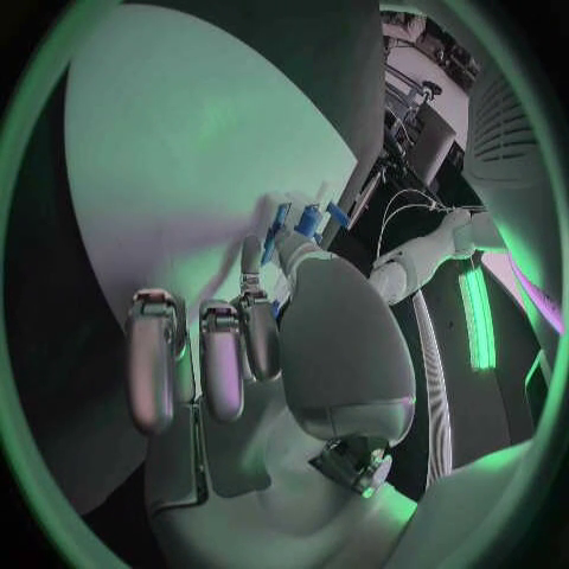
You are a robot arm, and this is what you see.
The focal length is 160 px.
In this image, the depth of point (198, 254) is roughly 0.090 meters.
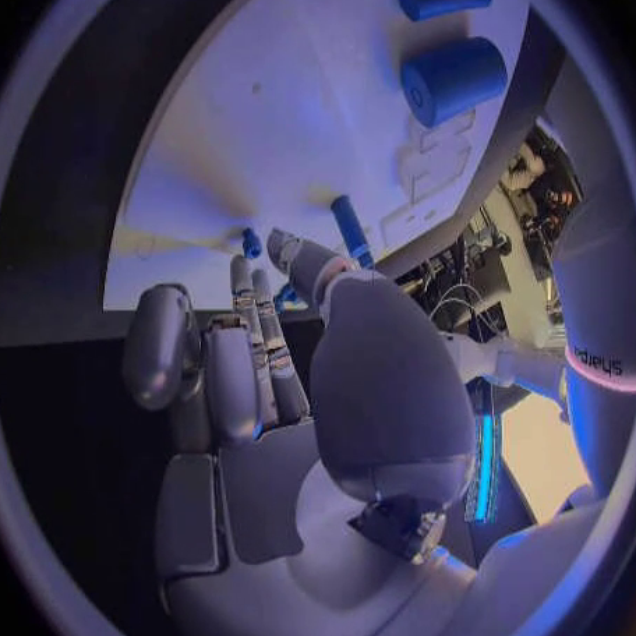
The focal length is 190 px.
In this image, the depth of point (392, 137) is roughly 0.105 meters.
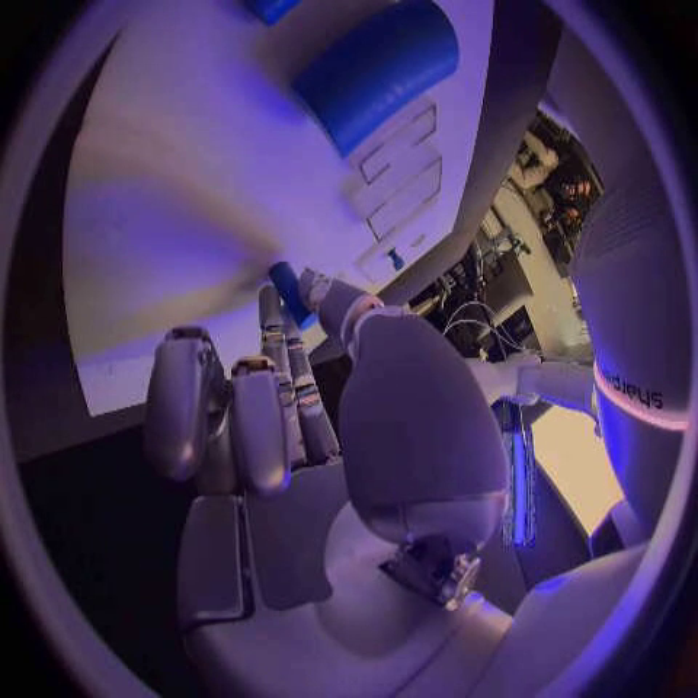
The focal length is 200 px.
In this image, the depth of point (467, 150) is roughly 0.129 meters.
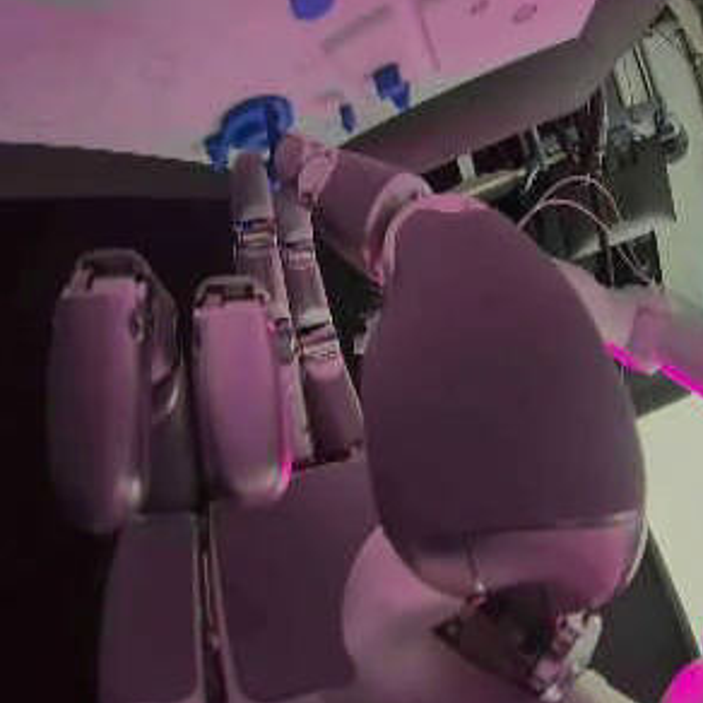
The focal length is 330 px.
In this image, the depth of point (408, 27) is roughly 0.171 meters.
